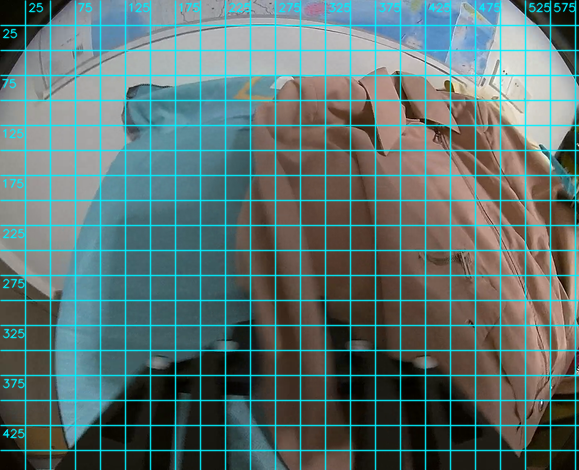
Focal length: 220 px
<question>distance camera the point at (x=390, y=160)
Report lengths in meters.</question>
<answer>0.204 meters</answer>
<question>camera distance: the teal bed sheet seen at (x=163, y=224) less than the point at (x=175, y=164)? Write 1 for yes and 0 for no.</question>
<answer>1</answer>
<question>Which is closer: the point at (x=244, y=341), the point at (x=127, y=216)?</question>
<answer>the point at (x=244, y=341)</answer>
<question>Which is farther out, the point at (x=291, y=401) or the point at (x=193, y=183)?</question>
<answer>the point at (x=193, y=183)</answer>
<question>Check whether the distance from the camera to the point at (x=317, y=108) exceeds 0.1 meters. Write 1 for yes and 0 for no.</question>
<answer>1</answer>
